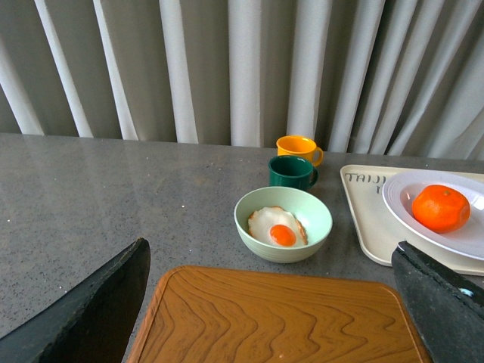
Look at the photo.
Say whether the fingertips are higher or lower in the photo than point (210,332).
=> higher
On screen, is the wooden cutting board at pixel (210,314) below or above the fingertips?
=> below
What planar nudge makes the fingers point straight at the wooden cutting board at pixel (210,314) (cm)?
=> left 4, down 21
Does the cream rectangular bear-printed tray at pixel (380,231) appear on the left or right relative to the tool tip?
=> right
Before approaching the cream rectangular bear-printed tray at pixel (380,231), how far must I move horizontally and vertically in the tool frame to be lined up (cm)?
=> right 20, down 22
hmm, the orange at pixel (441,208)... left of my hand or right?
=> right
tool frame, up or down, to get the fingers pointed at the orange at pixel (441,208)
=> down
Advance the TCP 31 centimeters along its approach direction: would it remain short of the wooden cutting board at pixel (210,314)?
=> no
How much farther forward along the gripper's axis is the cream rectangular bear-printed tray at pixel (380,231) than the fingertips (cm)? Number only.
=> 28
